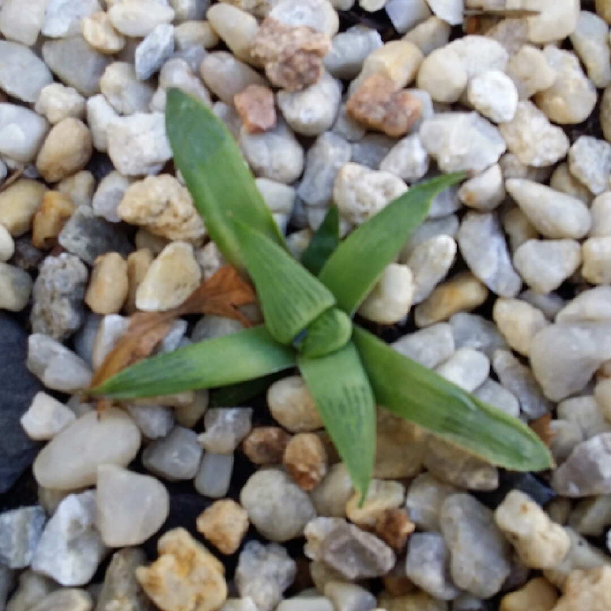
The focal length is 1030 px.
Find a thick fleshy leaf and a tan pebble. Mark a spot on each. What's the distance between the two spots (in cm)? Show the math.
Thick fleshy leaf: pixel (201, 366), depth ≈ 18.7 cm
Tan pebble: pixel (162, 209), depth ≈ 20.7 cm
Difference across the image ≈ 3.2 cm
Depth difference = 20.7 − 18.7 = 2.0 cm
Straight-line distance = √(difference across the image² + depth difference²) = √(3.2² + 2.0²) = 3.8 cm
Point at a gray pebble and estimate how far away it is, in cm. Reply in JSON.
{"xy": [474, 545], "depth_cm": 18.7}
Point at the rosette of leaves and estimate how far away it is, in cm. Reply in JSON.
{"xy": [315, 316], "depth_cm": 18.8}
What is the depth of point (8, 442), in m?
0.20
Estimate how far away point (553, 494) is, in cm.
19.3
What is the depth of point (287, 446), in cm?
19.7
